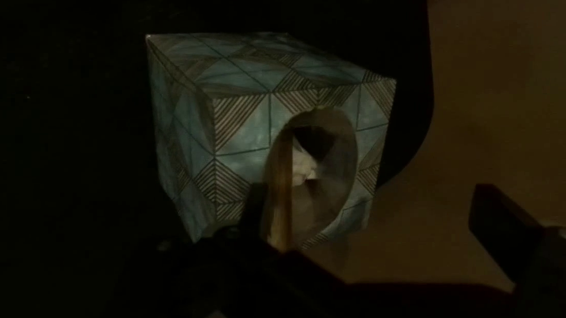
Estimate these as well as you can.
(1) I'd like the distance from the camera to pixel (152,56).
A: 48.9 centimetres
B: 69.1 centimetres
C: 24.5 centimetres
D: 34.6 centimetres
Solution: C
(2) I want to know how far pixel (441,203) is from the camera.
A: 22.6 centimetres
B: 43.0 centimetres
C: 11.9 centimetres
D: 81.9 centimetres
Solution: B
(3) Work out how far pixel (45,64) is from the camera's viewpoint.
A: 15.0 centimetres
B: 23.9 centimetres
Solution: B
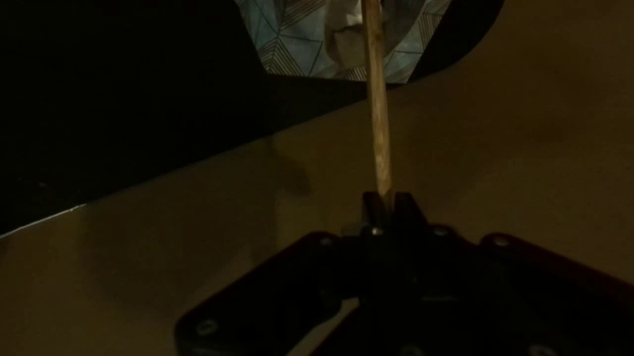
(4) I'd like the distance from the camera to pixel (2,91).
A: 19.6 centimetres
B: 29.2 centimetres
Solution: B
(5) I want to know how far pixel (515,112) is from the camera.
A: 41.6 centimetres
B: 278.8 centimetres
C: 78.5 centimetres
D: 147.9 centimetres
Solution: A
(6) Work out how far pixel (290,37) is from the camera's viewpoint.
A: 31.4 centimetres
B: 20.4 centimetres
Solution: B
